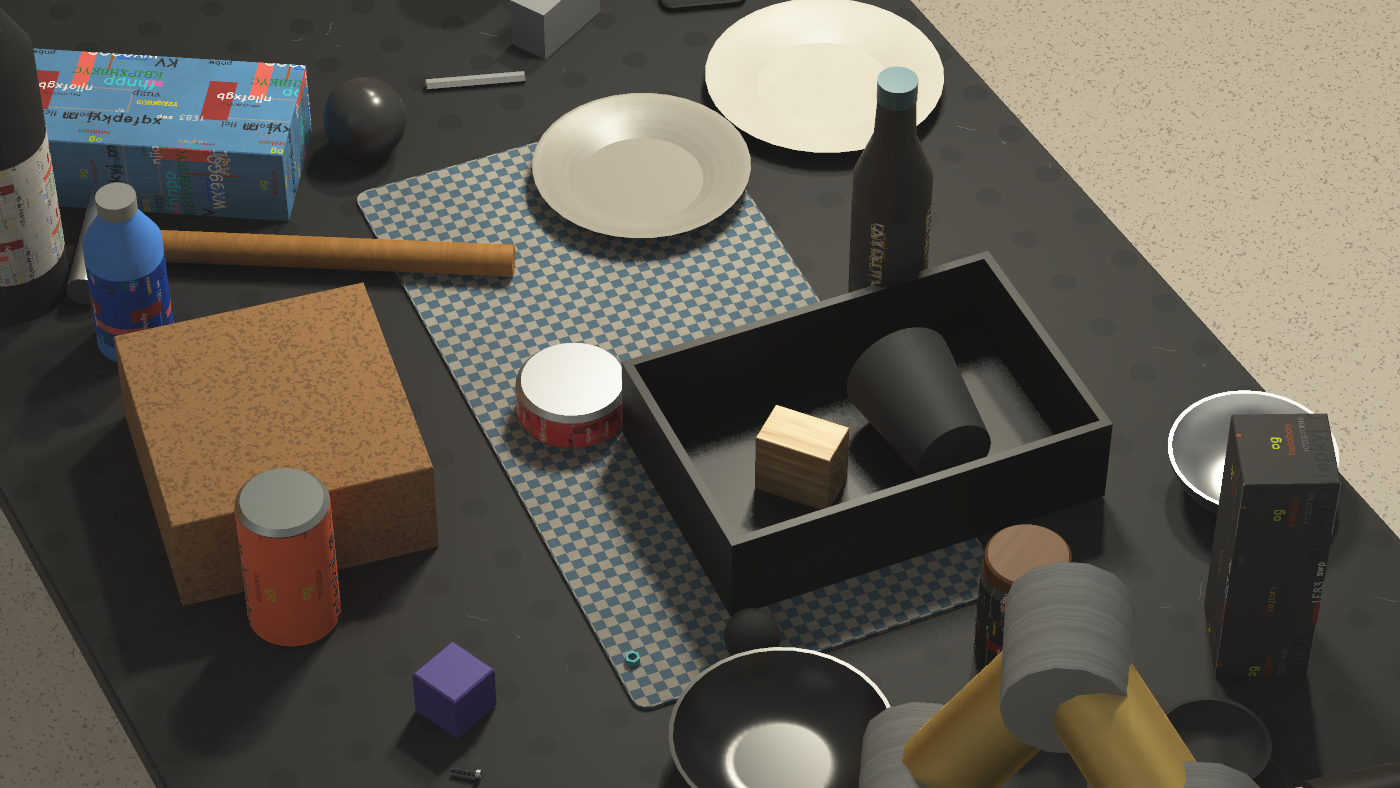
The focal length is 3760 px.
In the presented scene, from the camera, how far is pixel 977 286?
2853 mm

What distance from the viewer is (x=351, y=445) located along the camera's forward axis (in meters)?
2.687

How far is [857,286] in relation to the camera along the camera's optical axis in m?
2.867

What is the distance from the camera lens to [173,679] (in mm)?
2642

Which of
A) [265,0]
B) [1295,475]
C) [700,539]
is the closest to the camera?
[1295,475]

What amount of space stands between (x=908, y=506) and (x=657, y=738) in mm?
249

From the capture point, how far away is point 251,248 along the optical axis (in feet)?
9.578

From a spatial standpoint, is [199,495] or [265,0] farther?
[265,0]

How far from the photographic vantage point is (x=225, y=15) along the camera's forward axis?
10.366ft

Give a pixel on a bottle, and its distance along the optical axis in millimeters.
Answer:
(891,189), 2786 millimeters

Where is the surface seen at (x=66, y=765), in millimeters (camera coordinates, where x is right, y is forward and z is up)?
(-605, 3595, -355)

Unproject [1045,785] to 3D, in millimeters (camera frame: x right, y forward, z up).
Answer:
(236, 2571, -267)

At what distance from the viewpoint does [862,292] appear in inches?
110.58

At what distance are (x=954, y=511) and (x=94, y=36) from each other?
0.900m

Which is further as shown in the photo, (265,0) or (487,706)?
(265,0)

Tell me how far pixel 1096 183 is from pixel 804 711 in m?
1.675

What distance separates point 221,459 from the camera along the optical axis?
2.677 m

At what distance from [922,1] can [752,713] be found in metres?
1.934
